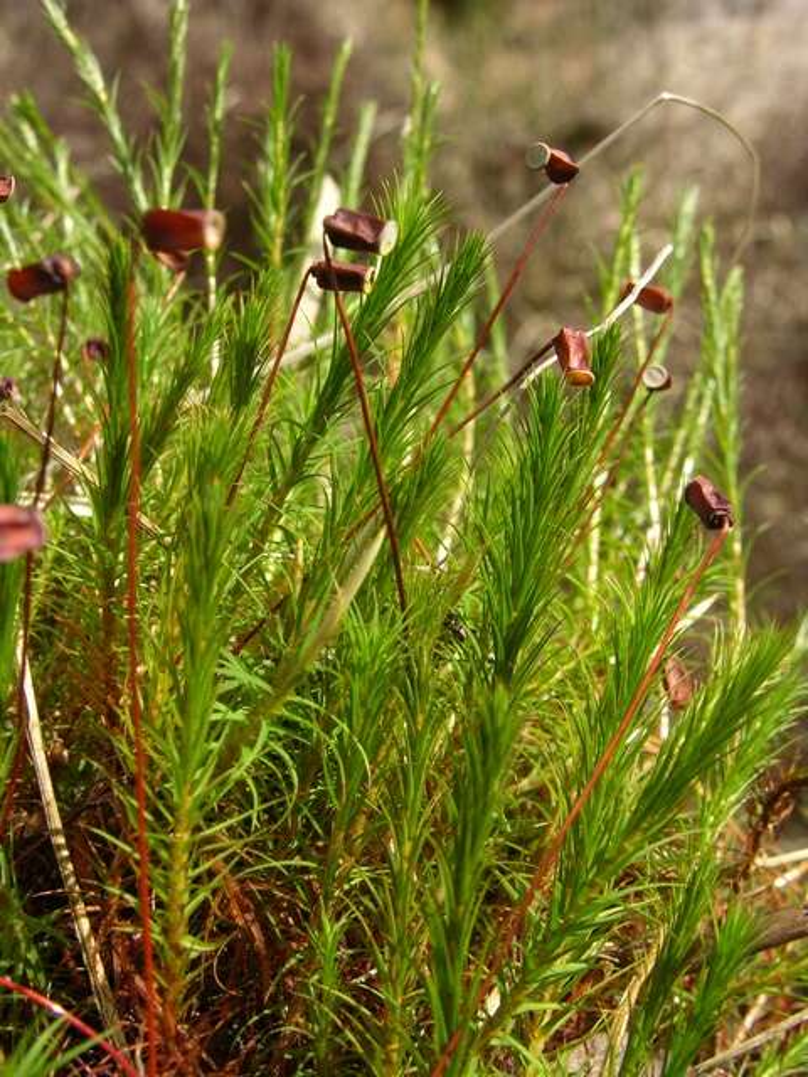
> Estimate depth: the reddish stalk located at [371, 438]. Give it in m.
Looks like 0.114 m.
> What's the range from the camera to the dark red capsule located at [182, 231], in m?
Maybe 0.104 m.
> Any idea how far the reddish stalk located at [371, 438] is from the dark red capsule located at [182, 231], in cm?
roughly 1.8 cm
